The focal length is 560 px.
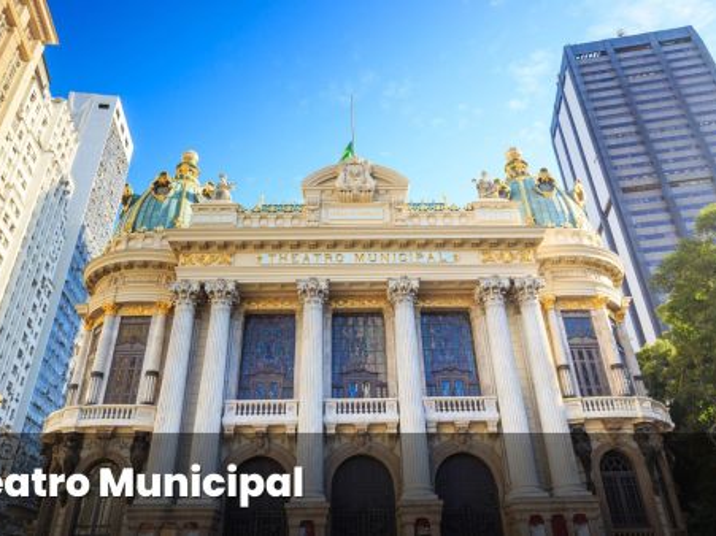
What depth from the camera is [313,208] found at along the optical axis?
2715 centimetres

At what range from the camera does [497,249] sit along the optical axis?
2577 cm

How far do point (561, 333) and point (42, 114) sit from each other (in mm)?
68637

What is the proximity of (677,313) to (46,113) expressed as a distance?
73362 mm

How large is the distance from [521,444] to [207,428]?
39.0 feet

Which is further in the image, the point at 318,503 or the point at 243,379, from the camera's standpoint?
the point at 243,379

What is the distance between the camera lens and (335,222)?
26.6m

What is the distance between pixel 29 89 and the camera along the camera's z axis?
64.4m

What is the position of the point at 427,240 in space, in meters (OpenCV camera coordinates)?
(3.17, -1.26, 25.45)

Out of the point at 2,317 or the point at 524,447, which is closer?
the point at 524,447

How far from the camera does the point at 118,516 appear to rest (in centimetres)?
2126

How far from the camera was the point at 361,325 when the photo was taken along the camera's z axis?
25754 mm

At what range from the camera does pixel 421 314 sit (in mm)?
25914

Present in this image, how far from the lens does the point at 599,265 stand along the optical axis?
27.2 metres

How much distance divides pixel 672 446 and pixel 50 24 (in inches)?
2829

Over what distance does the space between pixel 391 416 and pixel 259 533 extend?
649 cm

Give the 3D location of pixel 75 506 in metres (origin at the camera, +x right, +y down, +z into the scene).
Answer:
(-10.94, 9.25, 21.57)

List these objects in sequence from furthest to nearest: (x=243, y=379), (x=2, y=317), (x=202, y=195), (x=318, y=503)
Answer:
(x=2, y=317) → (x=202, y=195) → (x=243, y=379) → (x=318, y=503)

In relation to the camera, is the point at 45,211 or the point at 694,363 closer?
the point at 694,363

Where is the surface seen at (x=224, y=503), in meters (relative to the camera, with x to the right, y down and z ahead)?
(-5.02, 8.87, 21.03)

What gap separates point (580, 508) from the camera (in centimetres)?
1985

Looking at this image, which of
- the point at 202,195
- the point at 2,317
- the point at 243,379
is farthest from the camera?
the point at 2,317

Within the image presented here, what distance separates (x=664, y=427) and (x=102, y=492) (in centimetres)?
2257
